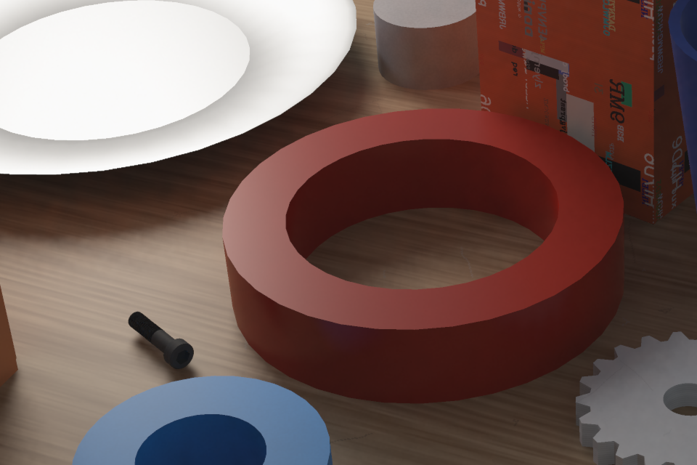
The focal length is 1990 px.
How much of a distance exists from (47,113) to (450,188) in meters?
0.147

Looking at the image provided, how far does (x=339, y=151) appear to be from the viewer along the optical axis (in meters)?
0.582

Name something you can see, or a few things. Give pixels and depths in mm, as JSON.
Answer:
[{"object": "cylinder", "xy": [426, 42], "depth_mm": 646}]

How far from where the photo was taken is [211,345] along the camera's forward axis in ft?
1.798

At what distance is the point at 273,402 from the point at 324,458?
2.6 centimetres

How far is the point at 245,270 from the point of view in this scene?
1.753ft

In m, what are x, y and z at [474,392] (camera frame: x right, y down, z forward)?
(0.033, 0.042, 0.518)

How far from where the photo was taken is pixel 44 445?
518 mm

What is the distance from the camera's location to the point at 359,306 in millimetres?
516

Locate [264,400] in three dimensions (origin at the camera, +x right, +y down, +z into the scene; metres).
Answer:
(-0.021, 0.042, 0.495)

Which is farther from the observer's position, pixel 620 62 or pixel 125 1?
pixel 125 1

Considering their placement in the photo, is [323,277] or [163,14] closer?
[323,277]

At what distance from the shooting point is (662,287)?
0.553 meters

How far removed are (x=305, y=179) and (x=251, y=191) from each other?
1.6cm

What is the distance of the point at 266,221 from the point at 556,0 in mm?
103

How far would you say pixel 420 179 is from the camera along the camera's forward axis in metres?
0.591

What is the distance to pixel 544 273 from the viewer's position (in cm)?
52.1

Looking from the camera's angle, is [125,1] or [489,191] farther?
[125,1]
